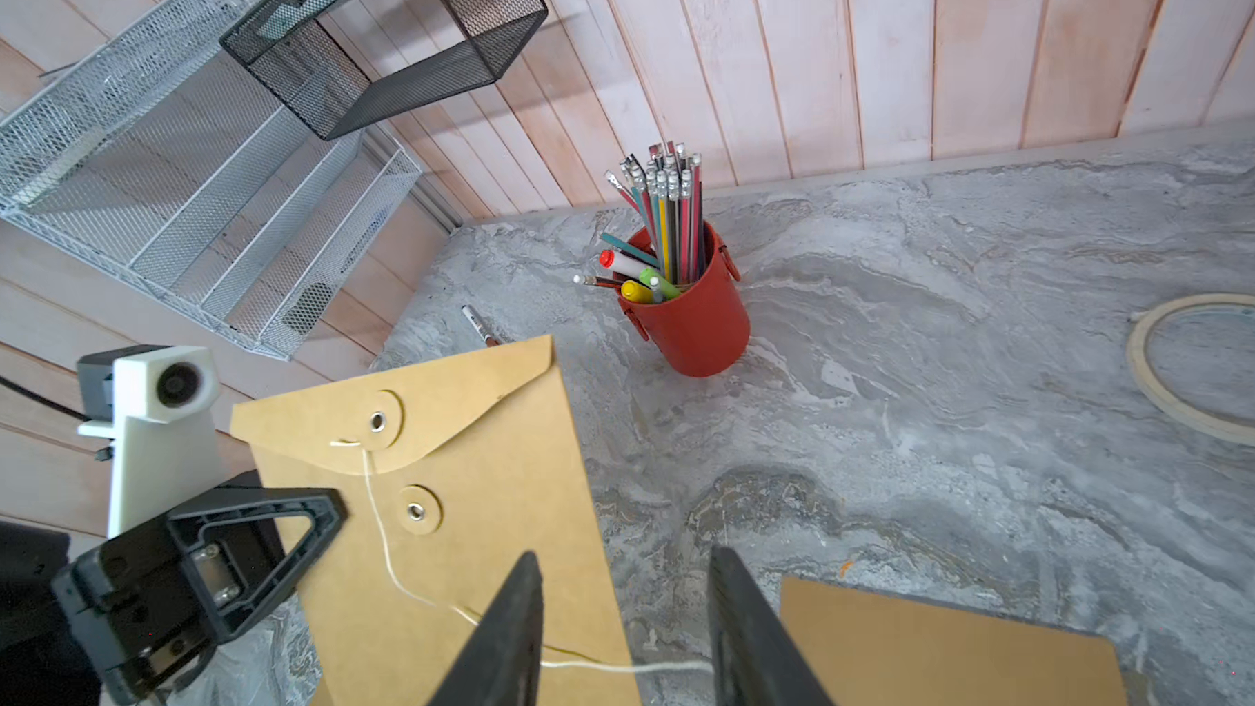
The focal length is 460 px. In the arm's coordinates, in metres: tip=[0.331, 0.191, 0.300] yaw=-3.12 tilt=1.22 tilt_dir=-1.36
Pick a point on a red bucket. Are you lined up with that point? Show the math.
Red bucket: pixel (695, 326)
Where the gripper would land, going straight down: (841, 687)
Offset right in the picture ~ -0.044 m
Offset up in the picture ~ 0.226 m
Picture right, in the arm's axes = (cos(yaw), sin(yaw)) = (cos(-3.12), sin(-3.12)) = (-1.000, -0.022)
Picture up, in the arm's axes = (-sin(yaw), cos(yaw)) = (0.022, -1.000)
Move = offset right * picture right + offset up * picture up = -0.044 * (-1.000, -0.022) + 0.226 * (0.022, -1.000) = (0.049, -0.225) m
Target = tip + move = (0.331, 0.191) + (0.049, -0.225) = (0.380, -0.034) m
Distance to move = sqrt(0.049**2 + (-0.225)**2) = 0.230 m
Lined up (within 0.02 m)? 0.230 >= 0.02, so no
